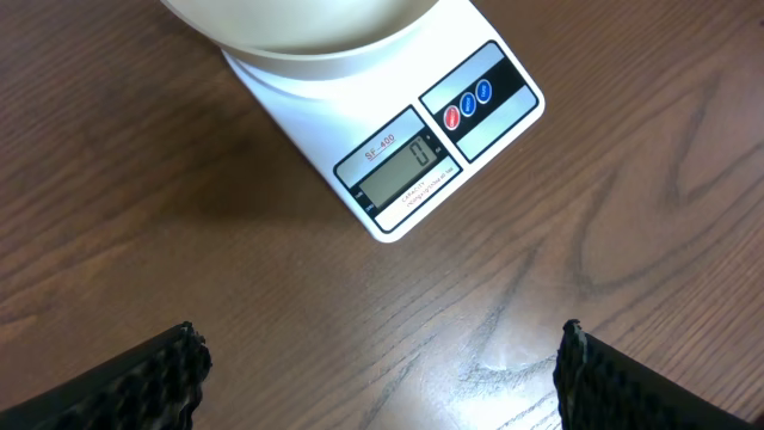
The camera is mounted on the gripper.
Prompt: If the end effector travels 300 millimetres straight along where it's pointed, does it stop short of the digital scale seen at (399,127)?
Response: No.

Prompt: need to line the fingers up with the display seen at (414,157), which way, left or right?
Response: From what I can see, right.

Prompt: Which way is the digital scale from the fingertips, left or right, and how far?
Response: About 9 millimetres to the right.

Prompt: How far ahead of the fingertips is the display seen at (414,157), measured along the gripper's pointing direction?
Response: That'd be 173 millimetres.

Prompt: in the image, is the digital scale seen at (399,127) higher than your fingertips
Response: Yes.

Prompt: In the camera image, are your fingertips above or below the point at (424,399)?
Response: In the camera image, the fingertips are above the point at (424,399).

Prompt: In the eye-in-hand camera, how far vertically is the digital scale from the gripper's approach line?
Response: Go 12 millimetres up.

